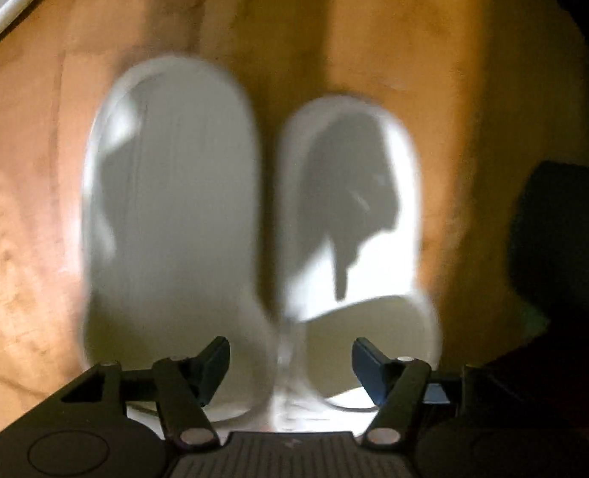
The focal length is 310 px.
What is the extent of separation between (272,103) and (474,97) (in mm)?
123

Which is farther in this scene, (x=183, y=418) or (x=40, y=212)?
(x=40, y=212)

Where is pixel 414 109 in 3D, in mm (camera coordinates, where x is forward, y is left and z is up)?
(141, -59, 66)

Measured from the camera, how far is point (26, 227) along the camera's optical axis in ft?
0.350

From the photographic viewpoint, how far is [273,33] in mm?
108

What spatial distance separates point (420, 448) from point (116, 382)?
0.246 feet

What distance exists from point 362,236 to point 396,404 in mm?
88

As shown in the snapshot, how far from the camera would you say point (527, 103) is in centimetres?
17.2

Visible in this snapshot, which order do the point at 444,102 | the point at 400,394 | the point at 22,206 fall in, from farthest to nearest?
1. the point at 444,102
2. the point at 22,206
3. the point at 400,394

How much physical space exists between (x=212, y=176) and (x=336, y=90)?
6.4 centimetres

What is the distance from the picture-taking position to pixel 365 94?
0.131 m

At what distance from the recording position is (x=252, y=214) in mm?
130

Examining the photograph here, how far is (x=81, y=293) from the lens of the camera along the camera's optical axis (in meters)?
0.125

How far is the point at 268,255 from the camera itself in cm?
14.1

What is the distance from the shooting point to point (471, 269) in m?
0.199

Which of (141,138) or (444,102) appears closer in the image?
(141,138)

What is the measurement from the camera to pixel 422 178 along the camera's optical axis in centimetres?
15.7

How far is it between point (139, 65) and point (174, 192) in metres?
0.054

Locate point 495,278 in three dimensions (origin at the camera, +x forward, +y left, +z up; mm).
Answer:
(215, -160, -28)

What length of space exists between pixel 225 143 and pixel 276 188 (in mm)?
29

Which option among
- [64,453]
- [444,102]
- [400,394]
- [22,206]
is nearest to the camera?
[64,453]

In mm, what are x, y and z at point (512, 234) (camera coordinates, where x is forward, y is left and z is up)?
(207, -170, 8)

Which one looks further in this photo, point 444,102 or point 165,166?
point 444,102
